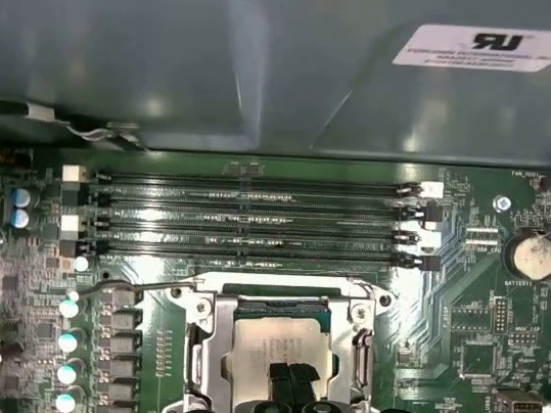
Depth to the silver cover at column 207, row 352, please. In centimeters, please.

17.1 cm

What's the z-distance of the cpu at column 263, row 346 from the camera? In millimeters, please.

172 mm

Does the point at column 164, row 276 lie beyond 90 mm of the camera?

yes

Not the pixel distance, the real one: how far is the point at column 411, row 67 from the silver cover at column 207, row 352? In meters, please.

0.138 m

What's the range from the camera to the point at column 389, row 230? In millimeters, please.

182 mm

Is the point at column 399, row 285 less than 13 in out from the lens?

yes

